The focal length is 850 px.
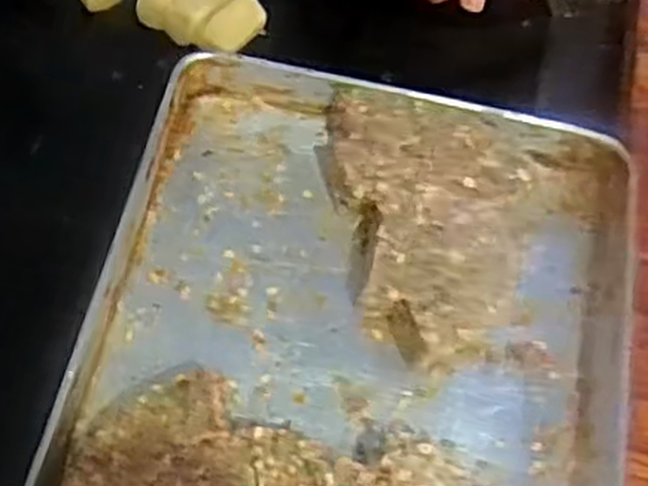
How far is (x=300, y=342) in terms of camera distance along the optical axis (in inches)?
29.17

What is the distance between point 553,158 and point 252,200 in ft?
0.89

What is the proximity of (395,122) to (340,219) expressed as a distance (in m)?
0.10

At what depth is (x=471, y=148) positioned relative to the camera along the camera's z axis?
79.6cm

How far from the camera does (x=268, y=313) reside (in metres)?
0.75

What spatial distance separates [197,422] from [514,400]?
263 millimetres

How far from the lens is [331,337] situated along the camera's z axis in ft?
2.46

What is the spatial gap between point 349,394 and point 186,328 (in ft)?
0.47

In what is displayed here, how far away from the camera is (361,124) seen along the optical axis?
0.78 m

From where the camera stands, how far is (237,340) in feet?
2.39

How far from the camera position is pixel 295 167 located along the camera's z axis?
2.684ft

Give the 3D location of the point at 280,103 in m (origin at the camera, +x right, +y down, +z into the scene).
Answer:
(-0.048, -0.137, 0.848)

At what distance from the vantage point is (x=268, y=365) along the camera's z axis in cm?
72.5

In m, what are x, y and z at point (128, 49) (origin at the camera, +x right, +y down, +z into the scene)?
(-0.205, -0.203, 0.863)

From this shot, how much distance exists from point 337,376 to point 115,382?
18.4cm

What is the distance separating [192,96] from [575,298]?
379 millimetres

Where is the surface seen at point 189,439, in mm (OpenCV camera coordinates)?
(-103, 146, 633)

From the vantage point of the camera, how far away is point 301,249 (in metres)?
0.78
